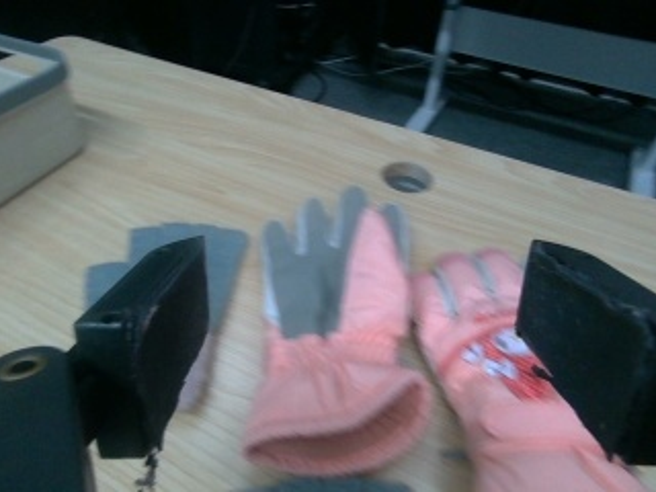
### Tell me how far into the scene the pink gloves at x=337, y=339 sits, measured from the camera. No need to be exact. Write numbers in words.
Twenty-five centimetres

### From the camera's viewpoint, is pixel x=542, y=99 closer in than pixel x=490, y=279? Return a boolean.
False

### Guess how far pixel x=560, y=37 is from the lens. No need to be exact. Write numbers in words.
One hundred thirty-six centimetres

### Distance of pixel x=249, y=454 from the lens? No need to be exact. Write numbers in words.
Twenty-two centimetres

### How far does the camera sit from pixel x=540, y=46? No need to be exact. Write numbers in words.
One hundred thirty-nine centimetres

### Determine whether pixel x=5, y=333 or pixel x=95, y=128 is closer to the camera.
Pixel x=5, y=333

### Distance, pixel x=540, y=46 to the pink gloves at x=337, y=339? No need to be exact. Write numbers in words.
One hundred forty-eight centimetres

